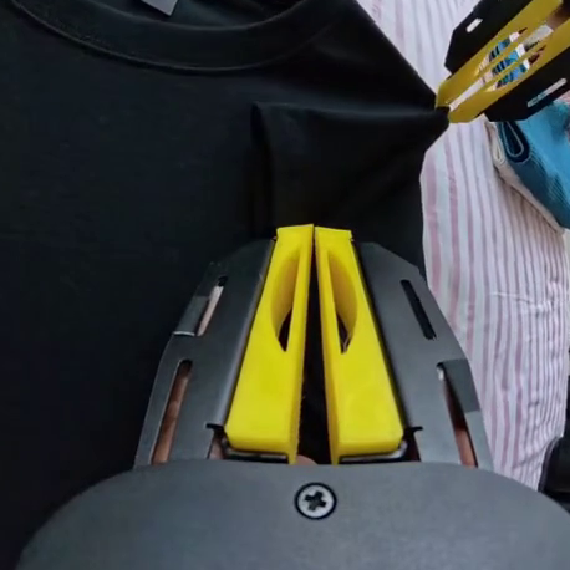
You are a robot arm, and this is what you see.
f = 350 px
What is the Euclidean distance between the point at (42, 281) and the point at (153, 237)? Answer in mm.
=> 56 millimetres.
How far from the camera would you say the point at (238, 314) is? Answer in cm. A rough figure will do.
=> 9 centimetres.
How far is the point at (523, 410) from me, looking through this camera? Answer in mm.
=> 441 millimetres.
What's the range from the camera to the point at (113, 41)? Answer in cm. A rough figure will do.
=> 14 centimetres.
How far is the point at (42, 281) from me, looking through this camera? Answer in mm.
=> 132 millimetres.
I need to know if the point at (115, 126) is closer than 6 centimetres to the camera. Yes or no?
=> No.
